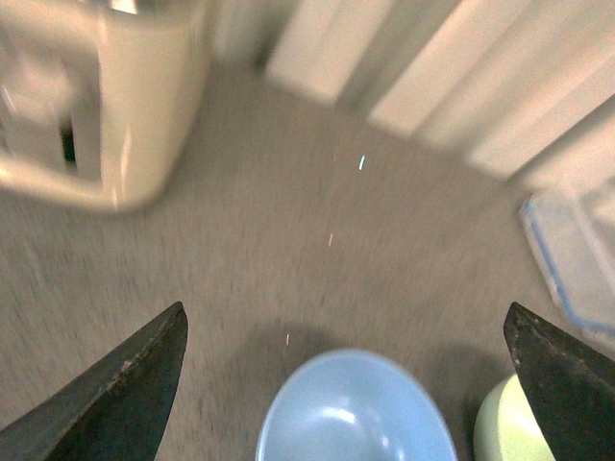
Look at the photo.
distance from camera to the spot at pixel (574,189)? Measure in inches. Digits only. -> 20.3
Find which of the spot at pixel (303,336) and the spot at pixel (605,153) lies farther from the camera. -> spot at pixel (605,153)
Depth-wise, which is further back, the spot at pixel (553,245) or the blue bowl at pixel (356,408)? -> spot at pixel (553,245)
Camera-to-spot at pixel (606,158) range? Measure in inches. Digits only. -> 21.4
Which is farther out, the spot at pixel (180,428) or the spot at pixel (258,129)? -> spot at pixel (258,129)
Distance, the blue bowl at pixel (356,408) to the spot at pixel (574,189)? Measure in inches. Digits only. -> 17.7
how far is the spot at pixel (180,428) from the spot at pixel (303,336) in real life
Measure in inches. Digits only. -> 4.4
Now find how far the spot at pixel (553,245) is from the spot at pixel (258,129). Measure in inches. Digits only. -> 16.2
